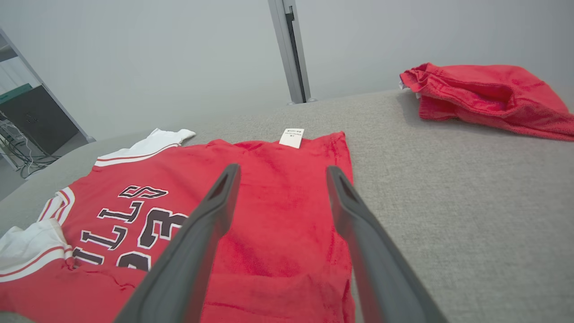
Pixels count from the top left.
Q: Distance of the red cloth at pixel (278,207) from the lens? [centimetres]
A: 21.1
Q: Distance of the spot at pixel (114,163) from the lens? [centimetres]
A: 35.6
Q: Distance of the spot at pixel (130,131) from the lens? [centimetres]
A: 93.7
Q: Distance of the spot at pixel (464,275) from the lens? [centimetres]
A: 13.8
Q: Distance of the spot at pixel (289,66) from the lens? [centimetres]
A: 66.2
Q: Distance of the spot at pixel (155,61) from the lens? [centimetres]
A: 71.5
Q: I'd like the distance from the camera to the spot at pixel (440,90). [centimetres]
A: 23.1
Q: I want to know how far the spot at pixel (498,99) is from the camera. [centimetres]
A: 22.2
